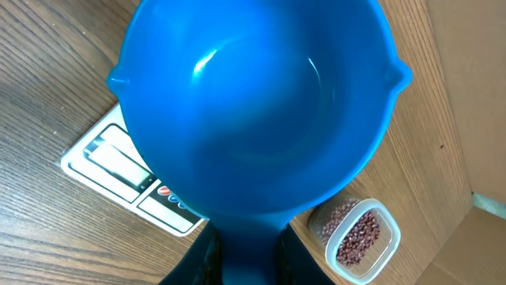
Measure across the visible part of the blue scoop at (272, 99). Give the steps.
Physical size: about 8.5 cm
Endpoints: (157, 174), (387, 25)
Size in pixels = sqrt((387 - 157)^2 + (174 - 25)^2) = 274 px
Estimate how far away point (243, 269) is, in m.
0.080
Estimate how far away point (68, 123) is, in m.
0.222
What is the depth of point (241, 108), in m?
0.114
